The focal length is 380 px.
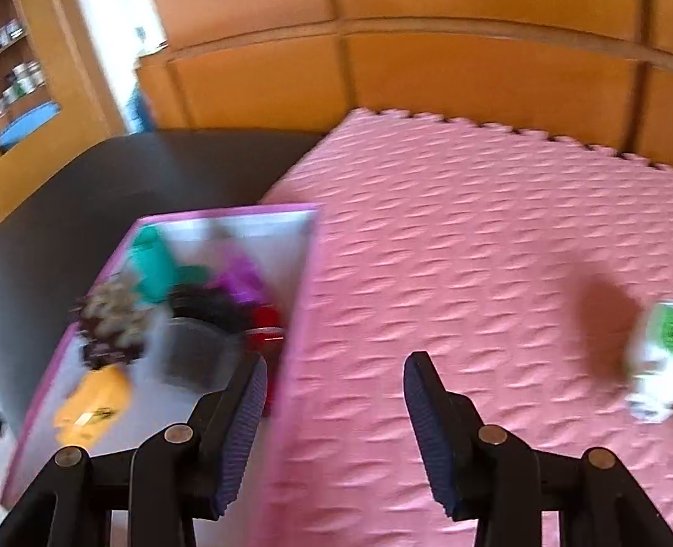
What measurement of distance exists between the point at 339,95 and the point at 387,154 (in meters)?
0.17

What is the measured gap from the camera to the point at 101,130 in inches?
63.19

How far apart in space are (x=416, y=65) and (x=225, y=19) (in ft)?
1.03

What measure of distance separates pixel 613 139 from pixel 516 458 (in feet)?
1.48

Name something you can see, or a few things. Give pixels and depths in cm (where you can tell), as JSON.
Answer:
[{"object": "white-green bottle", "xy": [667, 353]}, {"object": "box", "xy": [306, 297], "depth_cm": 24.7}, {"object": "pink mat", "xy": [499, 260], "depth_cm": 27.4}]

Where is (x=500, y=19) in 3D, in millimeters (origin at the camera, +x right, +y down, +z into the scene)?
(180, -276, 324)

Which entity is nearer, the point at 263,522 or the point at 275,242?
the point at 263,522

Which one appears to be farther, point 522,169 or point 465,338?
point 522,169

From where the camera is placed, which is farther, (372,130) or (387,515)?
(372,130)

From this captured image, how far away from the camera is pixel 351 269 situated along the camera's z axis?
294 millimetres

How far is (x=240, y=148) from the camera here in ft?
1.83

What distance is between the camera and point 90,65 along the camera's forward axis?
1.40 metres

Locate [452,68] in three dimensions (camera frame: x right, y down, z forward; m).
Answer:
(0.140, -0.245, 0.398)

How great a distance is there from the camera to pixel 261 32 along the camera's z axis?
0.48 m

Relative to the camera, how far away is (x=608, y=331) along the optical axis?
0.21m

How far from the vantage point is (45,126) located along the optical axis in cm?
134.2

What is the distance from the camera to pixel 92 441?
208 millimetres

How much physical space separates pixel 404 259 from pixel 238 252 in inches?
5.50
